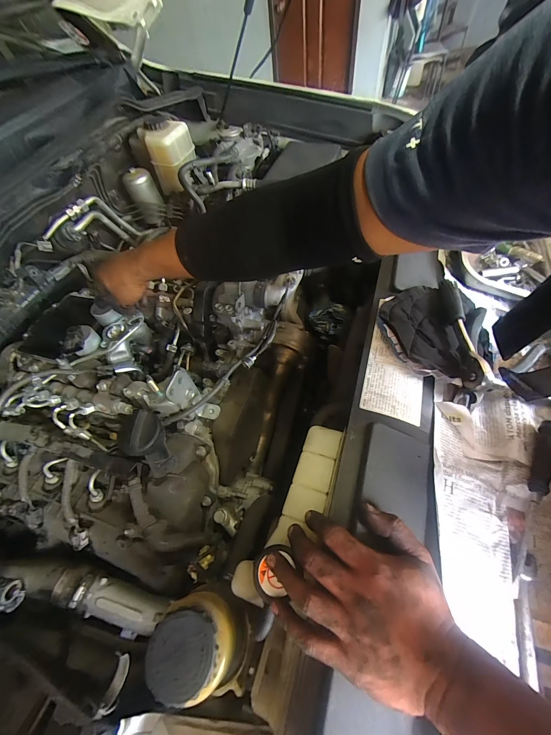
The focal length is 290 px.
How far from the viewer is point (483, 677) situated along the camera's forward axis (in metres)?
0.215

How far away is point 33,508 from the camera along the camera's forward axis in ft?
1.563

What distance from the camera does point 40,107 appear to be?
0.563m

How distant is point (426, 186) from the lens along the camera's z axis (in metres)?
0.208

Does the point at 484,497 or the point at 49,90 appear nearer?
the point at 484,497

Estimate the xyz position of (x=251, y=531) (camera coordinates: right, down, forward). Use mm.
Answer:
(-36, 246, 436)

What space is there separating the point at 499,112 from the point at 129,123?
928mm

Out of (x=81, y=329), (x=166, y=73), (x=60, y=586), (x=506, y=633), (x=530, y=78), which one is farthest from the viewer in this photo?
(x=166, y=73)

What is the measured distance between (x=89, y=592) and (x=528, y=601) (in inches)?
22.53

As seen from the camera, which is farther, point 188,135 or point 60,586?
point 188,135

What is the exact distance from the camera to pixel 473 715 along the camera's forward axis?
0.203 meters

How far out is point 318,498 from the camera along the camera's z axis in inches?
13.51

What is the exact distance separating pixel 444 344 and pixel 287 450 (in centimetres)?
38.4

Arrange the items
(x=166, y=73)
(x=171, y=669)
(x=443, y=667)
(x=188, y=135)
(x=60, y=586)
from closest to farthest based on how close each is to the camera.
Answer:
(x=443, y=667)
(x=171, y=669)
(x=60, y=586)
(x=188, y=135)
(x=166, y=73)

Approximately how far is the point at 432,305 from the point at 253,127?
2.611 ft

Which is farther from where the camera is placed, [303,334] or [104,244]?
[104,244]

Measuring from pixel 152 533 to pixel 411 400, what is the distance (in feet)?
1.257

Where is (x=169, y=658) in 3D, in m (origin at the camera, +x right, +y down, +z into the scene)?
(-0.097, 0.269, 0.269)

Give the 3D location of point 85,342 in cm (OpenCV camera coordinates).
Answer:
(-34.8, -4.6, 53.4)

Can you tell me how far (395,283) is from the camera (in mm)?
490

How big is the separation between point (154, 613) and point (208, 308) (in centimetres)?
51.7

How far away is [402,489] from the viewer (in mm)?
331

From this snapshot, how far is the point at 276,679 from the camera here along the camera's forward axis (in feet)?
0.969
